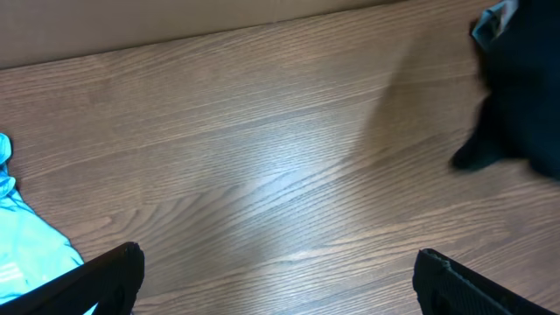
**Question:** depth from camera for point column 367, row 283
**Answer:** 42.7 cm

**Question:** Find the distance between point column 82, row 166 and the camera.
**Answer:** 41.3 cm

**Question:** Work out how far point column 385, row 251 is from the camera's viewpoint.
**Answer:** 43.8 cm

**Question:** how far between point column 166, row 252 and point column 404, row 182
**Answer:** 38.1 cm

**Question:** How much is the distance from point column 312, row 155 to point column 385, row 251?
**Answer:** 18.7 cm

